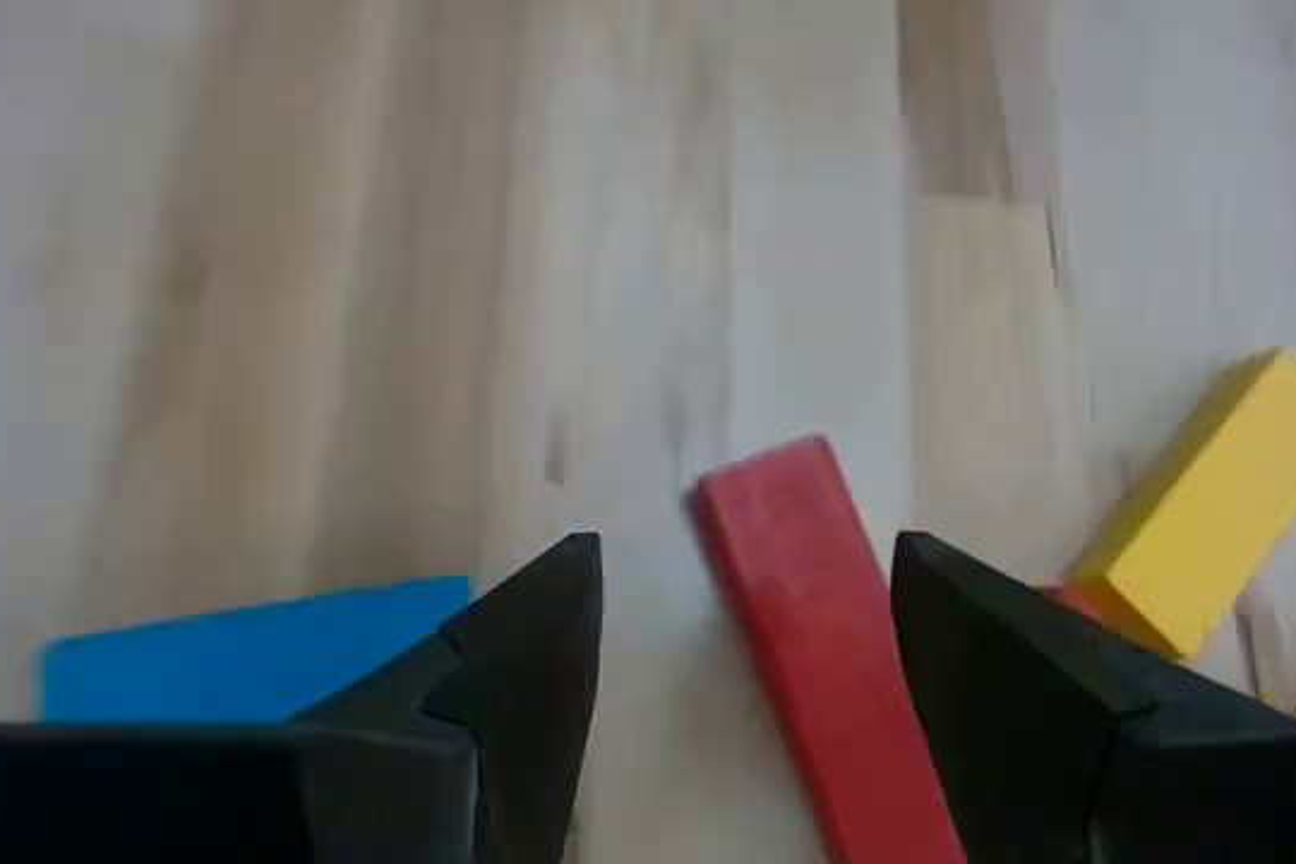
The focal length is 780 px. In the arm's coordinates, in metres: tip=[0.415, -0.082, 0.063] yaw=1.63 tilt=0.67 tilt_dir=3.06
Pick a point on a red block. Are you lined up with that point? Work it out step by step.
Red block: at (819, 630)
Going straight down, the gripper lands at: (685, 607)
Gap right in the image: about 0.026 m
Gap up in the image: about -0.006 m
Image right, in the arm's axes = (cos(yaw), sin(yaw)) = (cos(1.63), sin(1.63)) = (-0.059, 0.998)
Image up, in the arm's axes = (-sin(yaw), cos(yaw)) = (-0.998, -0.059)
Move = gap right * image right + gap up * image up = 0.026 * (-0.059, 0.998) + (-0.006) * (-0.998, -0.059) = (0.004, 0.026) m
Goal = tip + move = (0.415, -0.082) + (0.004, 0.026) = (0.419, -0.056) m
Distance to move = sqrt(0.004^2 + 0.026^2) = 0.026 m
Lined up (within 0.02 m)? 0.026 >= 0.02, so no
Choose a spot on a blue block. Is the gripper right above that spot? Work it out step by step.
Blue block: at (250, 654)
Going straight down, the gripper lands at: (685, 607)
Gap right in the image: about -0.084 m
Gap up in the image: about -0.011 m
Image right, in the arm's axes = (cos(yaw), sin(yaw)) = (cos(1.63), sin(1.63)) = (-0.059, 0.998)
Image up, in the arm's axes = (-sin(yaw), cos(yaw)) = (-0.998, -0.059)
Move = gap right * image right + gap up * image up = -0.084 * (-0.059, 0.998) + (-0.011) * (-0.998, -0.059) = (0.016, -0.083) m
Goal = tip + move = (0.415, -0.082) + (0.016, -0.083) = (0.431, -0.165) m
Distance to move = sqrt(0.016^2 + (-0.083)^2) = 0.085 m
Lined up (within 0.02 m)? 0.085 >= 0.02, so no
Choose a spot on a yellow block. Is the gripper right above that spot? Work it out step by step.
Yellow block: at (1218, 493)
Going straight down, the gripper lands at: (685, 607)
Gap right in the image: about 0.119 m
Gap up in the image: about 0.026 m
Image right, in the arm's axes = (cos(yaw), sin(yaw)) = (cos(1.63), sin(1.63)) = (-0.059, 0.998)
Image up, in the arm's axes = (-sin(yaw), cos(yaw)) = (-0.998, -0.059)
Move = gap right * image right + gap up * image up = 0.119 * (-0.059, 0.998) + 0.026 * (-0.998, -0.059) = (-0.033, 0.117) m
Goal = tip + move = (0.415, -0.082) + (-0.033, 0.117) = (0.382, 0.035) m
Distance to move = sqrt((-0.033)^2 + 0.117^2) = 0.122 m
Lined up (within 0.02 m)? 0.122 >= 0.02, so no
